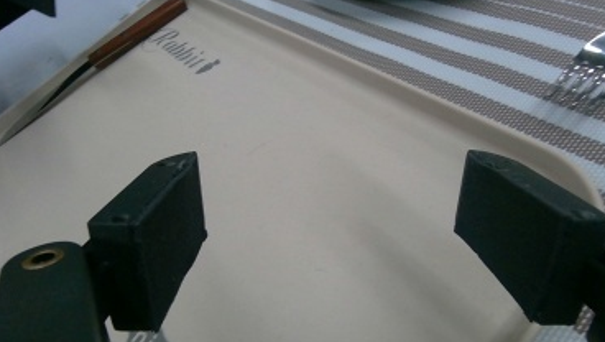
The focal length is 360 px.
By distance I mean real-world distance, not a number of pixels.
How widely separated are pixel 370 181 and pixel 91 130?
220 mm

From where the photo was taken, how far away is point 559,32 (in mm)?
193

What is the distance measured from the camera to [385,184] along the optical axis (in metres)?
0.172

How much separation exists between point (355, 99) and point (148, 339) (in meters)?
0.164

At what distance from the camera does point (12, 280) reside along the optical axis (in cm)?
6.2

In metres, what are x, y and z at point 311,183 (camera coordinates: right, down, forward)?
(0.005, 0.006, 0.186)

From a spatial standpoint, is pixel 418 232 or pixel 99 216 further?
pixel 418 232

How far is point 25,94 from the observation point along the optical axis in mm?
337

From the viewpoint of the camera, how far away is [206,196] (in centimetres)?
20.3

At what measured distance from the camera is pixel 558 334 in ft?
0.406

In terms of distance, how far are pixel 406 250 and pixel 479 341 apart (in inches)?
1.66

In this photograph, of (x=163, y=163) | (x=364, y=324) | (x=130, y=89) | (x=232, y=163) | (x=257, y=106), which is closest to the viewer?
(x=163, y=163)

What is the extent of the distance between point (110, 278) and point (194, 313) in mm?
107

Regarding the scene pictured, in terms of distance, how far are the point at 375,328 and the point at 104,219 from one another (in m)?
0.111

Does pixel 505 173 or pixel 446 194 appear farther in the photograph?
pixel 446 194

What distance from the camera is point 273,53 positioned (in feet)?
0.833

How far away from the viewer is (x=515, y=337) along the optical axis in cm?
12.0

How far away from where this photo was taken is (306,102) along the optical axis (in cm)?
21.8

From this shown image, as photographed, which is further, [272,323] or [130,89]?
[130,89]

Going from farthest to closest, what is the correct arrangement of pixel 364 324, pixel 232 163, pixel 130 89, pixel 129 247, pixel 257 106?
pixel 130 89 > pixel 257 106 > pixel 232 163 > pixel 364 324 > pixel 129 247

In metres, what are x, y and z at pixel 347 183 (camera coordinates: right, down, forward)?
(0.023, 0.006, 0.179)

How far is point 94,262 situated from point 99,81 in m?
0.288

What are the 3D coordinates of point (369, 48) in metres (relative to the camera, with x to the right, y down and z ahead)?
(0.043, -0.079, 0.232)
